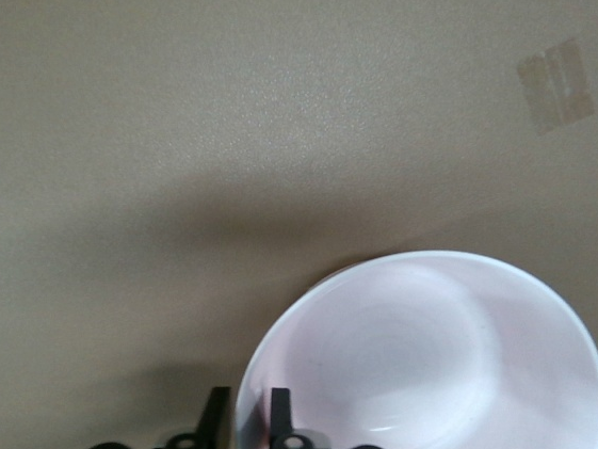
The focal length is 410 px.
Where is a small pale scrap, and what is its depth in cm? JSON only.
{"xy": [552, 76], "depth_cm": 15.3}
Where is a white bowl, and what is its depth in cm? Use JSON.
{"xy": [443, 358], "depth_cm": 16.2}
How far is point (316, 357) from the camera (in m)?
0.162
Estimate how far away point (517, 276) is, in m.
0.126
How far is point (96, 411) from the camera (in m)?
0.182
